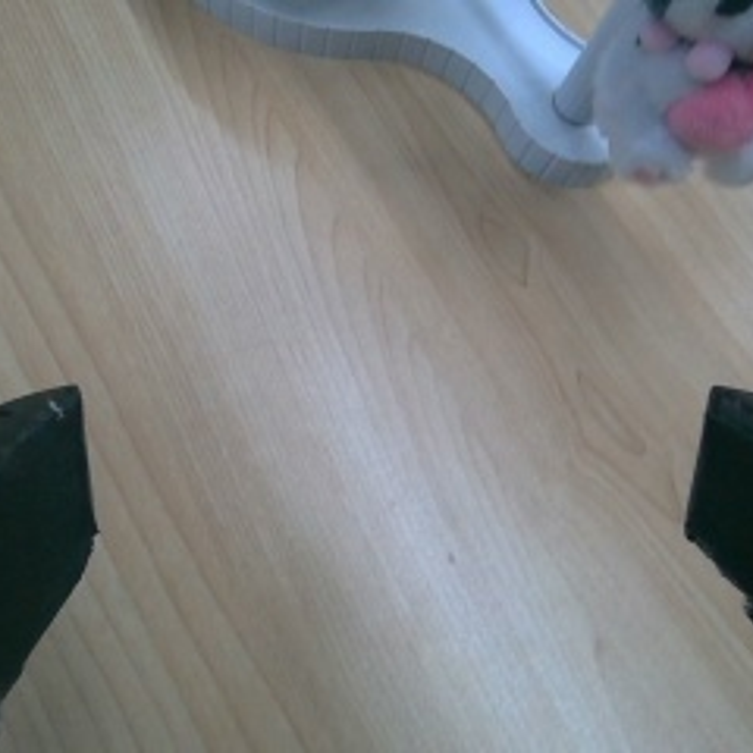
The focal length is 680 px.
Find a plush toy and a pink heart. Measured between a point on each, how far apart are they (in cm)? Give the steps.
Plush toy: at (710, 61), depth ≈ 18.9 cm
Pink heart: at (732, 108), depth ≈ 19.4 cm
Difference in the image plane ≈ 1.4 cm
Depth difference = 19.4 - 18.9 = 0.5 cm
Straight-line distance = √(difference in the image plane² + depth difference²) = √(1.4² + 0.5²) = 1.5 cm
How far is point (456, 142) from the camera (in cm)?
27.4
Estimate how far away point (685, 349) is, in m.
0.258
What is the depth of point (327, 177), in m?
0.262
